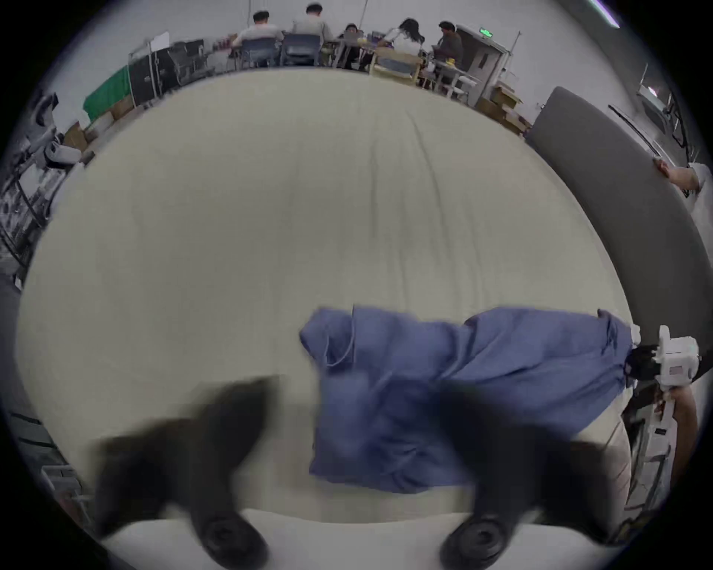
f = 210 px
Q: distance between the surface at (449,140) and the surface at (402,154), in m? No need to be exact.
0.23 m
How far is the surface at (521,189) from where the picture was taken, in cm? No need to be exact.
40 cm
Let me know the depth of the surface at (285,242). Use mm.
222 mm
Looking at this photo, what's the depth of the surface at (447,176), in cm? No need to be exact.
33 cm
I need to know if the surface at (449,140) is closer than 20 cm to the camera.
no
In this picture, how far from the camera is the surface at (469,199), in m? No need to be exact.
0.31 m
